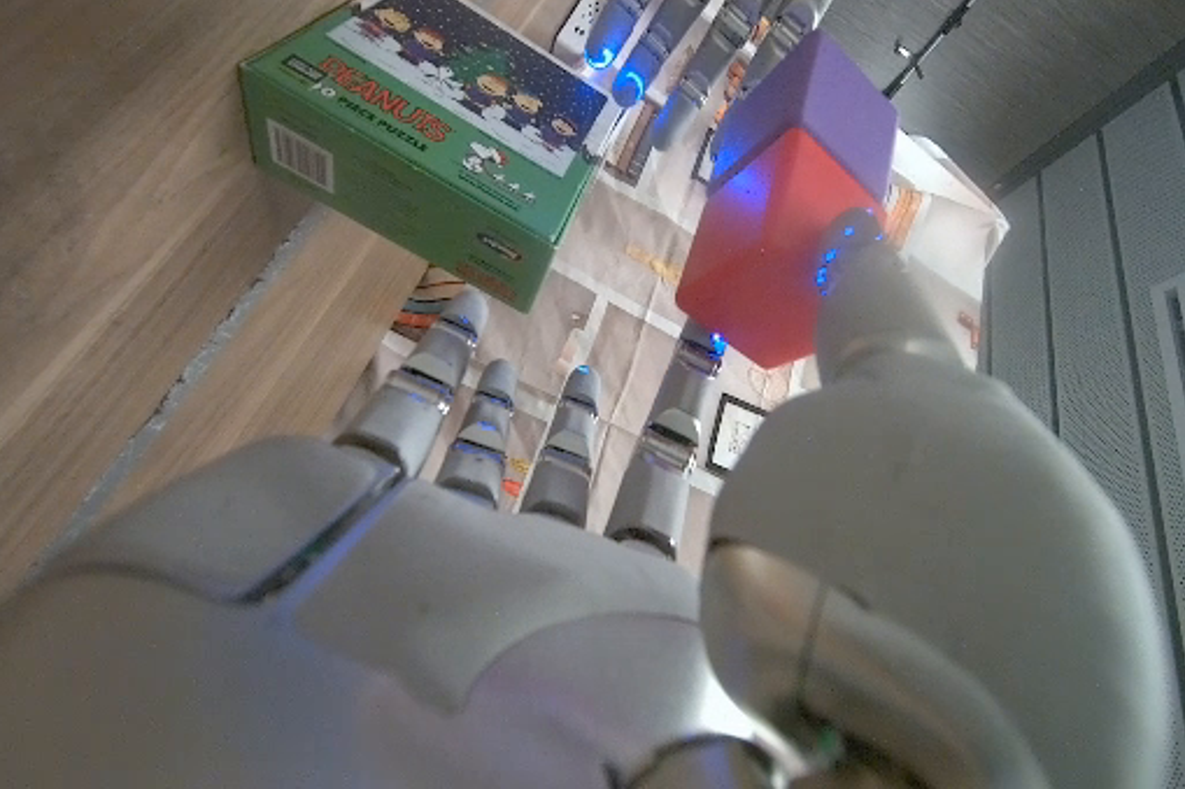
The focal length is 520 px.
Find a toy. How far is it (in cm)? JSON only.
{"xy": [790, 166], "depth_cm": 13.2}
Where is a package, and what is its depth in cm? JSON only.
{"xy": [427, 124], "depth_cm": 25.5}
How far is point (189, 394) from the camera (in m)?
0.293
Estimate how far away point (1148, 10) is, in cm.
147.4
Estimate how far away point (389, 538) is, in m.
0.063
